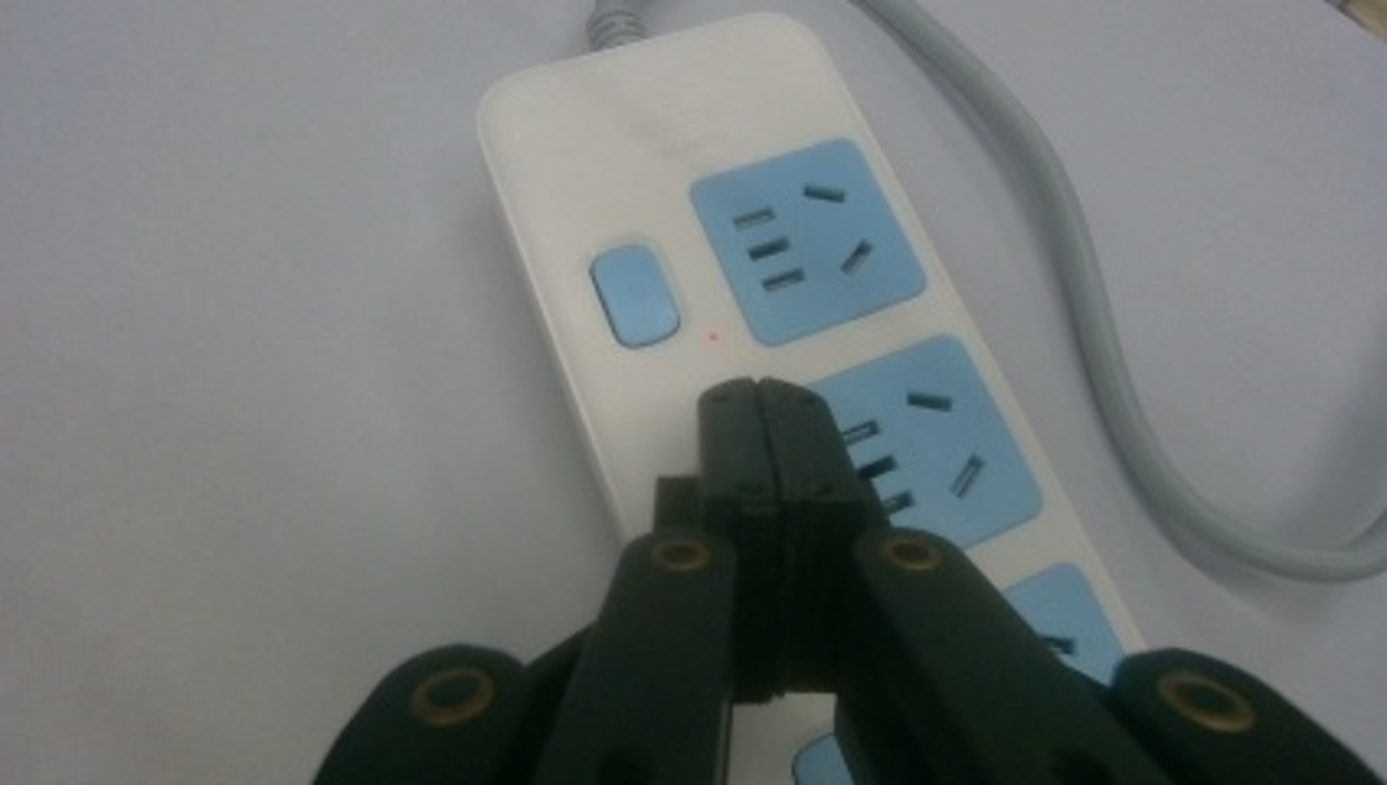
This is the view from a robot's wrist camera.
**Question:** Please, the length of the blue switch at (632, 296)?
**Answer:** It comes to about 1.7 cm.

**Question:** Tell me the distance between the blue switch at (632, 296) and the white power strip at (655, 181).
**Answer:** That's roughly 2.3 cm.

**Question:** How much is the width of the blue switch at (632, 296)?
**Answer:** It measures about 1.2 cm.

